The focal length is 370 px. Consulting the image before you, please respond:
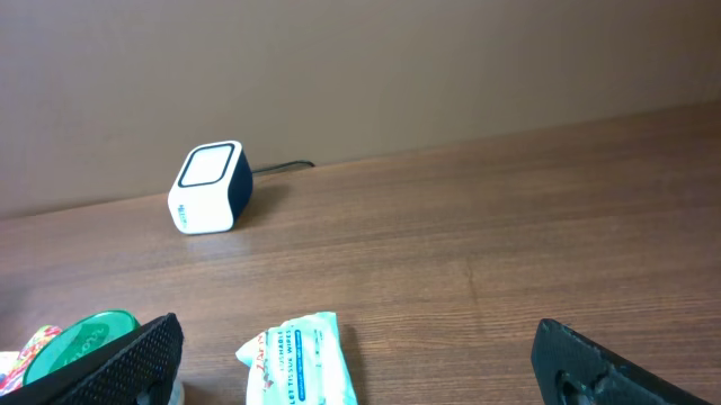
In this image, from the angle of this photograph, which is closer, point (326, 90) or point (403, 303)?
point (403, 303)

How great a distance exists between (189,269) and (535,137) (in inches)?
20.55

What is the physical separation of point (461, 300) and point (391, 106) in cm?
35.4

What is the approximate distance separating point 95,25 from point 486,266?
2.049ft

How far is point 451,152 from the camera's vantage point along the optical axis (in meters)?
0.575

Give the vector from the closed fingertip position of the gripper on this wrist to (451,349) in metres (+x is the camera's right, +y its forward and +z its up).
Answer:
(0.071, 0.180, -0.077)

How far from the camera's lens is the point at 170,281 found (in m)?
0.422

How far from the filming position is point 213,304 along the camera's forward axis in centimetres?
37.3

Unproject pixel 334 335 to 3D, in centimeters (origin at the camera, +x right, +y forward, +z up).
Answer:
(-1.7, 27.5, -10.2)

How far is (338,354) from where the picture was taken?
261mm

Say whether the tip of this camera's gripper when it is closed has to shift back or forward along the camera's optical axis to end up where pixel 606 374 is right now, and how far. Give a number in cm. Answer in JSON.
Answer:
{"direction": "back", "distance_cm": 2.7}

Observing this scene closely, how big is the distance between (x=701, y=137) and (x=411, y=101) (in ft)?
1.248

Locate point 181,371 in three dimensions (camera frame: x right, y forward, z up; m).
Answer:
(-0.148, 0.306, -0.144)

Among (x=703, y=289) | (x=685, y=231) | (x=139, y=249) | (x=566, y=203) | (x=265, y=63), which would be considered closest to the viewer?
(x=703, y=289)

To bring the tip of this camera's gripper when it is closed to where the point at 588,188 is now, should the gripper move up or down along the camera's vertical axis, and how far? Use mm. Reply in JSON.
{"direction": "up", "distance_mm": 49}

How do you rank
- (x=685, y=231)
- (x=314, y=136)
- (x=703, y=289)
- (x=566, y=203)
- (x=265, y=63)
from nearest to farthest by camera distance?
(x=703, y=289) < (x=685, y=231) < (x=566, y=203) < (x=265, y=63) < (x=314, y=136)

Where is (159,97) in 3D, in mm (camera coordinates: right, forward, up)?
(-316, 581, 166)

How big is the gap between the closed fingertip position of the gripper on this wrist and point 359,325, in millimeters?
228

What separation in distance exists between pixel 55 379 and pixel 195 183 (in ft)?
1.542

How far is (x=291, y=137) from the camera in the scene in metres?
0.609

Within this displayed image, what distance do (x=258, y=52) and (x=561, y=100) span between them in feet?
1.533

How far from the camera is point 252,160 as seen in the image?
0.632 meters

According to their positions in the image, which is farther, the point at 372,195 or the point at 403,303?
the point at 372,195

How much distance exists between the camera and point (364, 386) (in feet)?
0.862

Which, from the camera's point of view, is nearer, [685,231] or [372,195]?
[685,231]

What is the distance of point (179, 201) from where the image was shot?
1.595 feet

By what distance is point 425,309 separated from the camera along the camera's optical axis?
1.024 feet
